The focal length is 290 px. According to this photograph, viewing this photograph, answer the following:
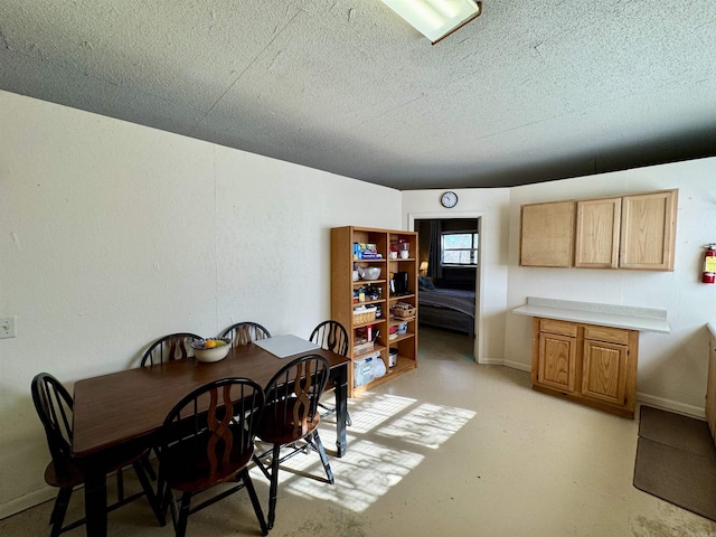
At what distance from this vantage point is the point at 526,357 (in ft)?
12.2

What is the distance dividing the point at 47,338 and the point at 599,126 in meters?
4.39

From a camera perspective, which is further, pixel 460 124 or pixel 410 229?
pixel 410 229

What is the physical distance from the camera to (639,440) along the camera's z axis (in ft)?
7.68

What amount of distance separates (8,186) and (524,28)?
2900 mm

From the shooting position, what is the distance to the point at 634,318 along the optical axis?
9.38 feet

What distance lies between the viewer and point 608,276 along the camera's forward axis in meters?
3.08

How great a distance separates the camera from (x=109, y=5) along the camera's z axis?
4.21ft

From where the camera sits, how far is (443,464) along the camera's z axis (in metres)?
2.09

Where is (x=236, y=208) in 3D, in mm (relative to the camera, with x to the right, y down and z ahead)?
(-1055, -520, 2512)

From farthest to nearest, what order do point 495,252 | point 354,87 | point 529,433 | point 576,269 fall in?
1. point 495,252
2. point 576,269
3. point 529,433
4. point 354,87

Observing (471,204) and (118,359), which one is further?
(471,204)

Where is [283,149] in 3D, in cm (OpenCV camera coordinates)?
(-80, -129, 312)

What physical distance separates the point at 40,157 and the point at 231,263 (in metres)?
1.27

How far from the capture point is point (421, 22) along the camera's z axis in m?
1.33

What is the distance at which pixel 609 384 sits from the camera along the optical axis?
106 inches

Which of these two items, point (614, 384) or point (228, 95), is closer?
point (228, 95)

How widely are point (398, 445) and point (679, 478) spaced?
73.6 inches

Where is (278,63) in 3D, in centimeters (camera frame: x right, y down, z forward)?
(-46, -119, 168)

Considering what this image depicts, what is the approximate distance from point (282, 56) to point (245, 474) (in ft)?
7.63

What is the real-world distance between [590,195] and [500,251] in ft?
3.59

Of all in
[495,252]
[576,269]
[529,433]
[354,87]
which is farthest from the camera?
[495,252]

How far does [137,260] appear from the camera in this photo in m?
2.04
